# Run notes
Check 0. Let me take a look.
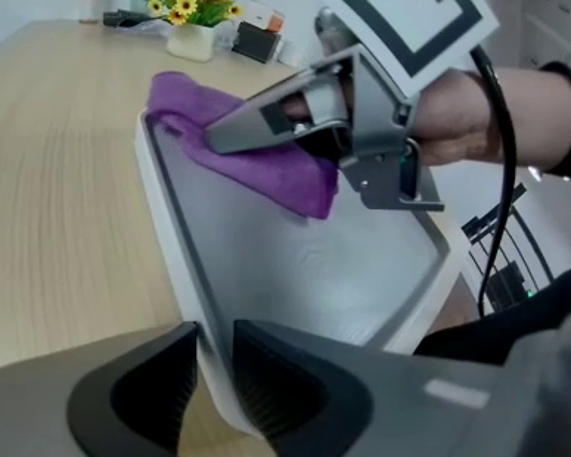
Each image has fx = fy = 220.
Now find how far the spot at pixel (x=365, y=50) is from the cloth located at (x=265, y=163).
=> 105 mm
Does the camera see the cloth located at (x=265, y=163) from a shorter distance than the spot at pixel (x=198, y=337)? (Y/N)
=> N
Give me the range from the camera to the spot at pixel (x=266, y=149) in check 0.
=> 170 mm
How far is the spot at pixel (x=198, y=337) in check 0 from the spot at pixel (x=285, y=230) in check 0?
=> 105 mm
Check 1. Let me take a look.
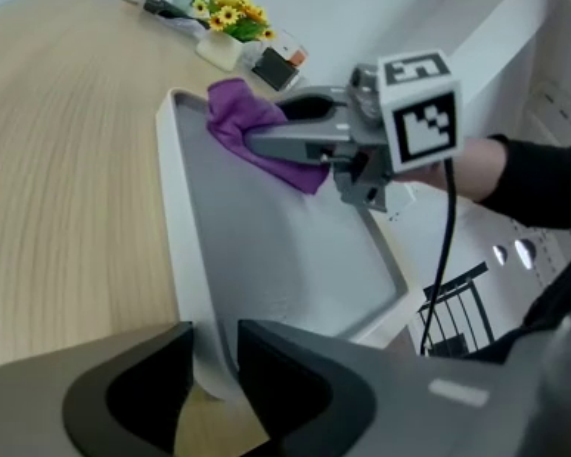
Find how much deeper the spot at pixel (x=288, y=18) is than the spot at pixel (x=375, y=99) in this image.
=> 513 mm
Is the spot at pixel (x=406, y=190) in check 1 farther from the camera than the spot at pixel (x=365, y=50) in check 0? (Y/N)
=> Y
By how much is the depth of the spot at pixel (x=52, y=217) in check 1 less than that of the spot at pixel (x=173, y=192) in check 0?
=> 64 mm
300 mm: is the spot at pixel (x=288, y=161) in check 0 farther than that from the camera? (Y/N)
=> N
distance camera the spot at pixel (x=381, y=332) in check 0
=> 181 mm
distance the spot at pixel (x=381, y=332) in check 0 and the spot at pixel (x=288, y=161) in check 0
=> 158 mm
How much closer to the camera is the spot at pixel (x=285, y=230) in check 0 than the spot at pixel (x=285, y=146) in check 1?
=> 27 mm
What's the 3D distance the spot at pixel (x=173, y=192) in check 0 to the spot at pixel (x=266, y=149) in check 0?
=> 80 mm
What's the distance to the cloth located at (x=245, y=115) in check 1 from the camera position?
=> 195 mm
